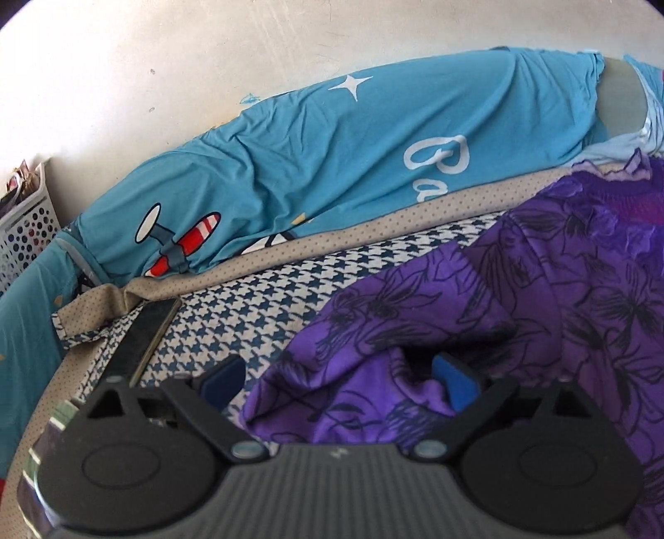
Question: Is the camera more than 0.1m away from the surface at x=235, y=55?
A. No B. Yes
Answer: B

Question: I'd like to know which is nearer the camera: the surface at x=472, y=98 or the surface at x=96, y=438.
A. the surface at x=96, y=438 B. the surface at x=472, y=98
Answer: A

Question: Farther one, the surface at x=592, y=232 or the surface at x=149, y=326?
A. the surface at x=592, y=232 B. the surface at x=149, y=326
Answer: B

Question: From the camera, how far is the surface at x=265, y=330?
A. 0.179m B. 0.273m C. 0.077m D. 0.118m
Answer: B

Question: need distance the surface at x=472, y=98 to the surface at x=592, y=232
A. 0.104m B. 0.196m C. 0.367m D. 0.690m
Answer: B

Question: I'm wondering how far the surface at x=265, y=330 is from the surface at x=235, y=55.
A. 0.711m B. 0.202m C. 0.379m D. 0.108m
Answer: C

